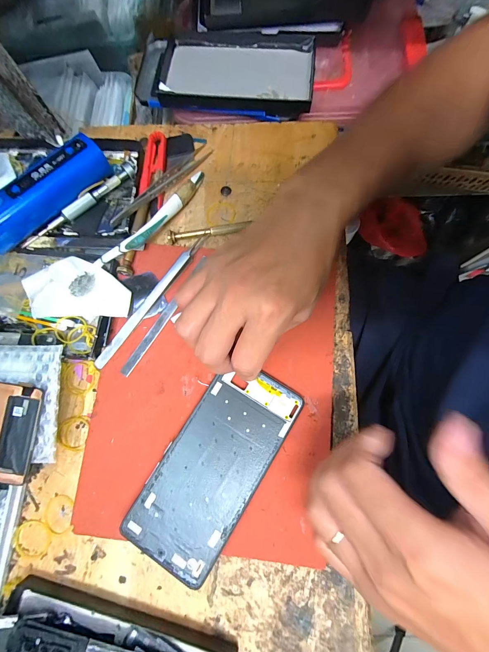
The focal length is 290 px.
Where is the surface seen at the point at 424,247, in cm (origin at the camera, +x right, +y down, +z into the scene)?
(40.9, -17.8, 66.4)

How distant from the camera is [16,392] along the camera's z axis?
0.715ft

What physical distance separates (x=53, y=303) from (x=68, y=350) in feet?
0.143

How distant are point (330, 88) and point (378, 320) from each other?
0.287m

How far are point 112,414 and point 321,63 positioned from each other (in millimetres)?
452

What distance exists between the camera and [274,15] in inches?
12.69

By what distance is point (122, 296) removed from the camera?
0.260m

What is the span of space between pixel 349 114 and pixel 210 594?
49.0 cm

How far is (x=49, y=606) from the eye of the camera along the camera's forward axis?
8.64 inches

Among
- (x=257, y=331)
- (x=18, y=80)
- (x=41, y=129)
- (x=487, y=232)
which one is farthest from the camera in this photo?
(x=487, y=232)

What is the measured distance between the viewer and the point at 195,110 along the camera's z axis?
334 millimetres

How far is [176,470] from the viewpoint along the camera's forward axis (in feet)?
0.756

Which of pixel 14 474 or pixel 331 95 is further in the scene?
pixel 331 95

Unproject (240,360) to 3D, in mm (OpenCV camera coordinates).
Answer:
(-3, 23, 194)

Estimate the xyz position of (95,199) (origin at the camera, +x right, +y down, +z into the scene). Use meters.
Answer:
(-0.141, -0.120, 0.278)

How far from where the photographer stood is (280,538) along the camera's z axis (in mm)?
225

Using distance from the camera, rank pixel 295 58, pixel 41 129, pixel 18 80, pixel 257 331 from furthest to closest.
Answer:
1. pixel 295 58
2. pixel 41 129
3. pixel 18 80
4. pixel 257 331

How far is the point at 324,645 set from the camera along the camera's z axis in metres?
0.213

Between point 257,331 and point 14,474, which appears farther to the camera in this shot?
point 14,474

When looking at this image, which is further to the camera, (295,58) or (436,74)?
(295,58)

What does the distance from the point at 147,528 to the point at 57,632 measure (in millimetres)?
90

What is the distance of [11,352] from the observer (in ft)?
0.729

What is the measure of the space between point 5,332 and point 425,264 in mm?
523
